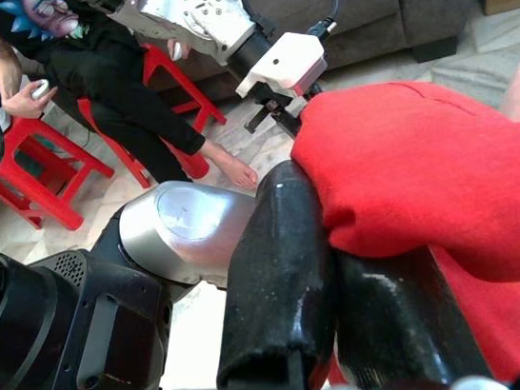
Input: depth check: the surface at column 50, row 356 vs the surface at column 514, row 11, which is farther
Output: the surface at column 514, row 11
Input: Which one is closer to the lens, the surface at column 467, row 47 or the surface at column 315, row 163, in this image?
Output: the surface at column 315, row 163
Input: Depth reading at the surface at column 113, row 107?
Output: ~107.5 cm
